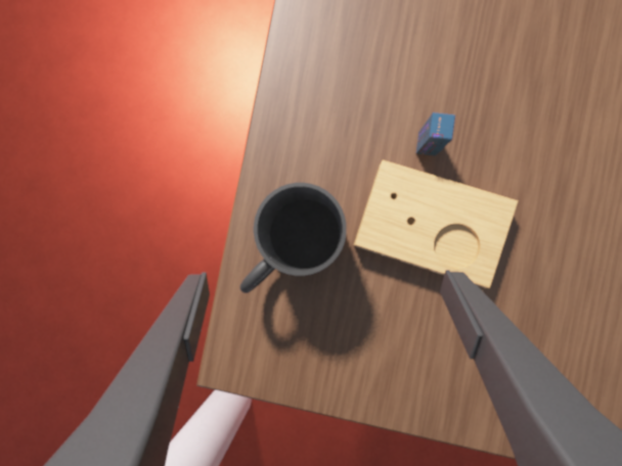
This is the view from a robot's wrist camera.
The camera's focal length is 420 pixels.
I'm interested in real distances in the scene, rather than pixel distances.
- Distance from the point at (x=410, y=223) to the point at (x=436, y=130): 84mm
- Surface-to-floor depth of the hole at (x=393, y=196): 12mm
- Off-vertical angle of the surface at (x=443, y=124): 90°
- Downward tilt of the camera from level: 86°
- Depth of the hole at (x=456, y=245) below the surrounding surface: 6mm
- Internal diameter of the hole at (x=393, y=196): 6mm
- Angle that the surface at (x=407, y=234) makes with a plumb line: 90°
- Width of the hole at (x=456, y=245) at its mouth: 40mm
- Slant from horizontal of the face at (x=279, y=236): 0°
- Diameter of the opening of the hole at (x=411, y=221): 8mm
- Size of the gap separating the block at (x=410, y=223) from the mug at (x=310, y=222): 11mm
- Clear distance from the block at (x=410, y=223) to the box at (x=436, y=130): 21mm
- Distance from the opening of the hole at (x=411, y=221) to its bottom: 9mm
